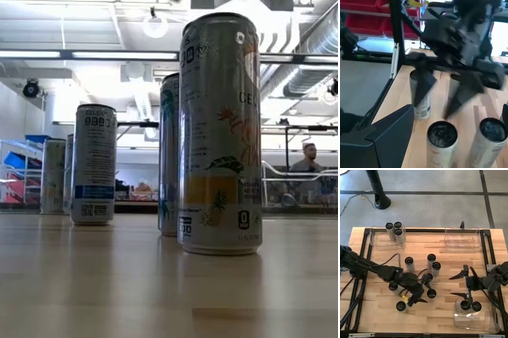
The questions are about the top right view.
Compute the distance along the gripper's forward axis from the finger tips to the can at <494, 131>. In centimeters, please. ~13.6 cm.
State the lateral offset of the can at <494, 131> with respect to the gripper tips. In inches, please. Right by 3.1 in.
